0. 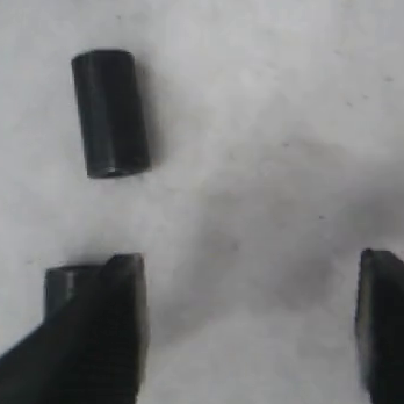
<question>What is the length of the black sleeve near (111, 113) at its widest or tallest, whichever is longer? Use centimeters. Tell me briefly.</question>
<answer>Looks like 3.0cm.</answer>
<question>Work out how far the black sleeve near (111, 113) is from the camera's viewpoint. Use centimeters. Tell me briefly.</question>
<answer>Roughly 13.4cm.</answer>
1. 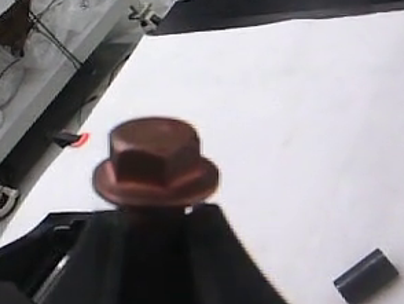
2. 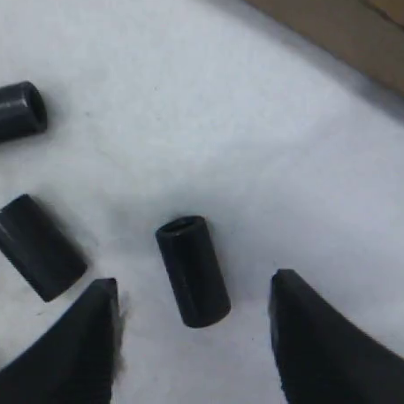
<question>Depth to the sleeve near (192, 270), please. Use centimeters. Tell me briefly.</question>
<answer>It's roughly 14.1cm from the lens.</answer>
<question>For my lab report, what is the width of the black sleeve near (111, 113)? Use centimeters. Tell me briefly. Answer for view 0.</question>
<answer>1.5cm or so.</answer>
